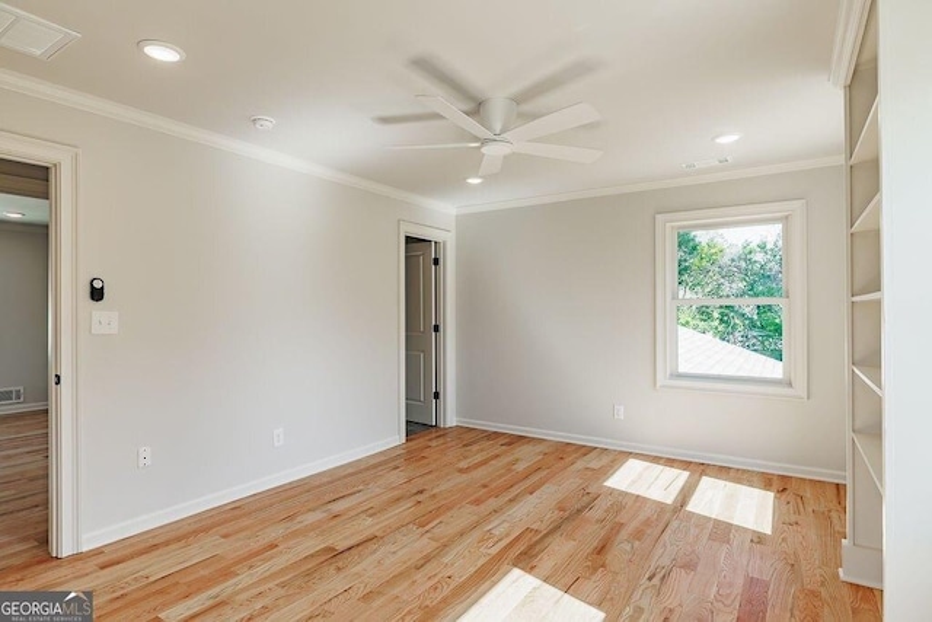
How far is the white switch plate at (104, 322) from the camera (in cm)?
278.0
